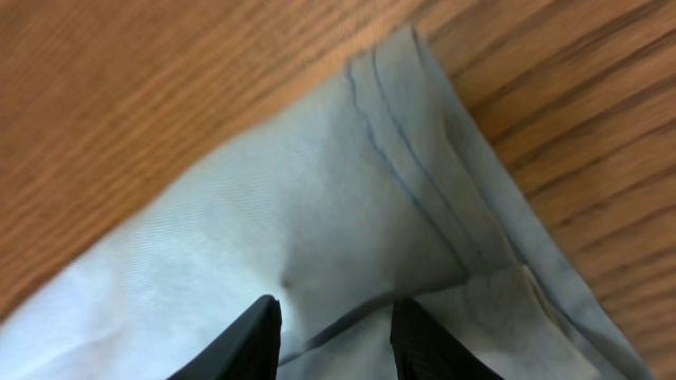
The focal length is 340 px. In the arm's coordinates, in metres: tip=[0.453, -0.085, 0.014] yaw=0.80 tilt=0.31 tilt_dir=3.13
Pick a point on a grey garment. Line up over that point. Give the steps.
Grey garment: at (355, 205)
Going straight down, the gripper lands at: (347, 281)
Gap right in the picture ≈ 0.003 m
Gap up in the picture ≈ 0.026 m
Picture right, in the arm's axes = (cos(yaw), sin(yaw)) = (cos(0.80), sin(0.80)) = (0.697, 0.717)
Picture up, in the arm's axes = (-sin(yaw), cos(yaw)) = (-0.717, 0.697)
Move = gap right × picture right + gap up × picture up = 0.003 × (0.697, 0.717) + 0.026 × (-0.717, 0.697) = (-0.017, 0.020) m
New position = tip + move = (0.453, -0.085) + (-0.017, 0.020) = (0.436, -0.065) m
Length of the move = √((-0.017)² + 0.020²) = 0.026 m
Lined up before the move (within 0.02 m)? 0.026 ≥ 0.02, so no
